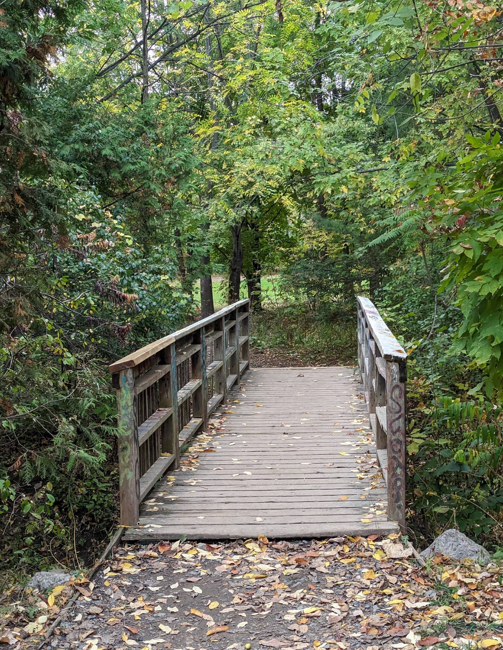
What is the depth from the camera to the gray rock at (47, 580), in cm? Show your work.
Edge pixels: (29, 586), (68, 573)
Physical span across the line of sight ~ 26.4 cm
Span in pixels = sqrt((68 - 29)**2 + (586 - 573)**2) = 41 px
Focal length ~ 610 px
Depth = focal length * physical span / span in pixels = 610 * 26.4 / 41 = 392.8 cm
